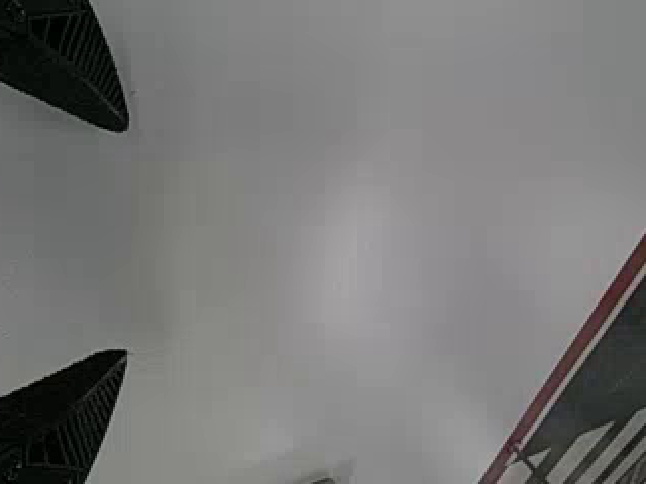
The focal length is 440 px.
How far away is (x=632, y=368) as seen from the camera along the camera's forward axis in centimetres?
348.8

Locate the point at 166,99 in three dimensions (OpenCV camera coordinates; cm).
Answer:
(-6.8, -6.1, 18.4)

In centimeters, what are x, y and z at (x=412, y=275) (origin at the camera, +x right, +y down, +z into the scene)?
(6.6, 2.5, 32.8)

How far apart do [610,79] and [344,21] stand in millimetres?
220

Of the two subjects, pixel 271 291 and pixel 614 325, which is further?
pixel 614 325

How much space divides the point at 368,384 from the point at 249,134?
25.6cm

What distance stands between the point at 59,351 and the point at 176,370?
0.07 m

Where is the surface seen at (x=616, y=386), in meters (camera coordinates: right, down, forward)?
(2.309, 1.139, 3.539)

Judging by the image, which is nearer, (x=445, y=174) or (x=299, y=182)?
(x=299, y=182)

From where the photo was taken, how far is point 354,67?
0.22 metres

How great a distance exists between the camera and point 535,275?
0.41m

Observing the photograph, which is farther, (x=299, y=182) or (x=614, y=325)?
(x=614, y=325)

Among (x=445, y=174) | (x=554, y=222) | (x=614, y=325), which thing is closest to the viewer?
(x=445, y=174)

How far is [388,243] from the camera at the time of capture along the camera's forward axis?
29.7cm

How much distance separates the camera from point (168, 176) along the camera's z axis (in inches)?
7.98

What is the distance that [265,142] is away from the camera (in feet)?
0.71

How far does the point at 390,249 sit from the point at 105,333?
0.18m

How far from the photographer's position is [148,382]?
0.870ft

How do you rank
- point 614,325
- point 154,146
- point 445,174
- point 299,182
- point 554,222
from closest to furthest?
point 154,146 < point 299,182 < point 445,174 < point 554,222 < point 614,325

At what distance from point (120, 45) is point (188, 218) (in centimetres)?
8.5

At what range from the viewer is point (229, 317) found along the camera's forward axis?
26.8 centimetres

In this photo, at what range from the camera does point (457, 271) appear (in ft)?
1.15

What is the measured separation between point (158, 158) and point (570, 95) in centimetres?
27.1
